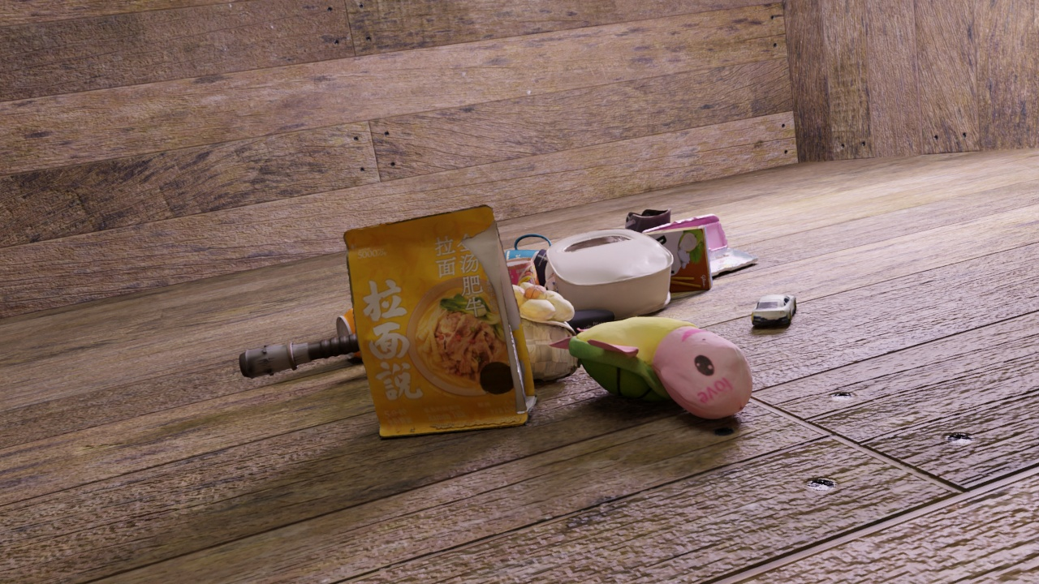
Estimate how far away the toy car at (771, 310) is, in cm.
97.1
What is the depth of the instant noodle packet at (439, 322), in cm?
76.9
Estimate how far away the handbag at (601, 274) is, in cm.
117.0
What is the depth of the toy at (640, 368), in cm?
74.7
